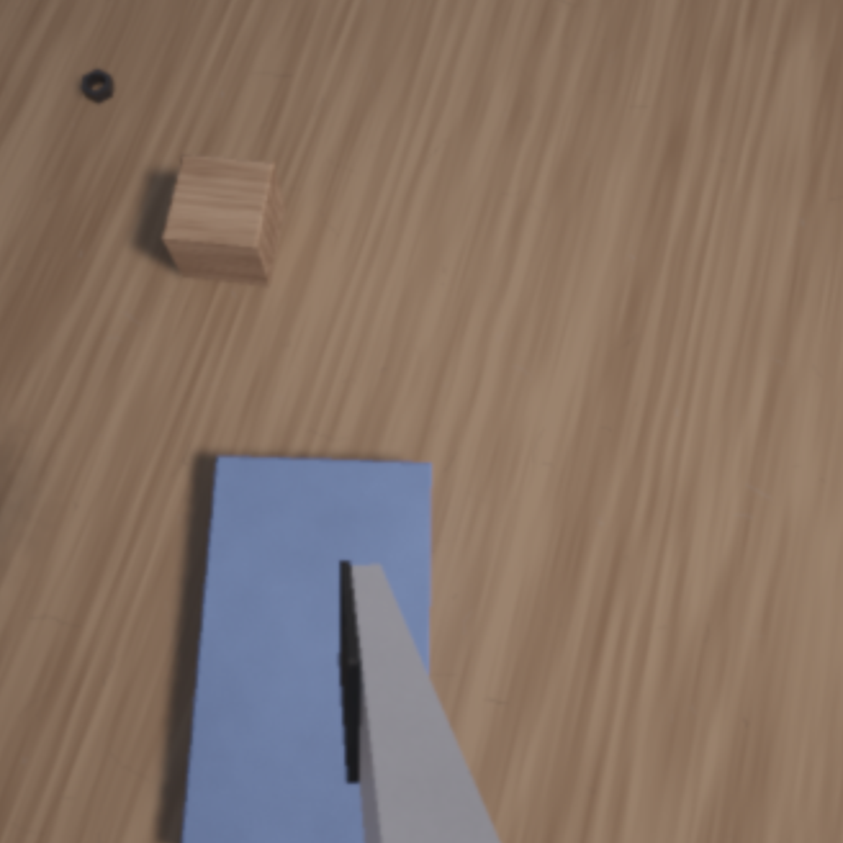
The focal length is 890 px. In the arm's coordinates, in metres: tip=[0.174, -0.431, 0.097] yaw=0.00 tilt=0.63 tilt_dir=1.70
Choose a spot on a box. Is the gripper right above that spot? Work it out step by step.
Box: at (289, 659)
Going straight down, the gripper lands at: (299, 654)
Offset right in the image ~ -0.003 m
Offset up in the image ~ -0.001 m
Image right, in the arm's axes = (cos(yaw), sin(yaw)) = (cos(0.00), sin(0.00)) = (1.000, 0.000)
Image up, in the arm's axes = (-sin(yaw), cos(yaw)) = (0.000, 1.000)
Move = offset right * image right + offset up * image up = -0.003 * (1.000, 0.000) + (-0.001) * (0.000, 1.000) = (-0.003, -0.001) m
Target = tip + move = (0.174, -0.431) + (-0.003, -0.001) = (0.171, -0.432) m
Distance to move = sqrt((-0.003)**2 + (-0.001)**2) = 0.003 m
Lined up (within 0.02 m)? 0.003 < 0.02, so yes
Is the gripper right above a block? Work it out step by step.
Block: at (224, 219)
Going straight down, the gripper lands at: (299, 654)
Offset right in the image ~ -0.026 m
Offset up in the image ~ 0.157 m
Image right, in the arm's axes = (cos(yaw), sin(yaw)) = (cos(0.00), sin(0.00)) = (1.000, 0.000)
Image up, in the arm's axes = (-sin(yaw), cos(yaw)) = (0.000, 1.000)
Move = offset right * image right + offset up * image up = -0.026 * (1.000, 0.000) + 0.157 * (0.000, 1.000) = (-0.026, 0.157) m
Target = tip + move = (0.174, -0.431) + (-0.026, 0.157) = (0.148, -0.274) m
Distance to move = sqrt((-0.026)**2 + 0.157**2) = 0.159 m
Lined up (within 0.02 m)? 0.159 >= 0.02, so no
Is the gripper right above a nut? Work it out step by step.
Nut: at (93, 80)
Going straight down, the gripper lands at: (299, 654)
Offset right in the image ~ -0.095 m
Offset up in the image ~ 0.251 m
Image right, in the arm's axes = (cos(yaw), sin(yaw)) = (cos(0.00), sin(0.00)) = (1.000, 0.000)
Image up, in the arm's axes = (-sin(yaw), cos(yaw)) = (0.000, 1.000)
Move = offset right * image right + offset up * image up = -0.095 * (1.000, 0.000) + 0.251 * (0.000, 1.000) = (-0.095, 0.251) m
Target = tip + move = (0.174, -0.431) + (-0.095, 0.251) = (0.079, -0.180) m
Distance to move = sqrt((-0.095)**2 + 0.251**2) = 0.268 m
Lined up (within 0.02 m)? 0.268 >= 0.02, so no
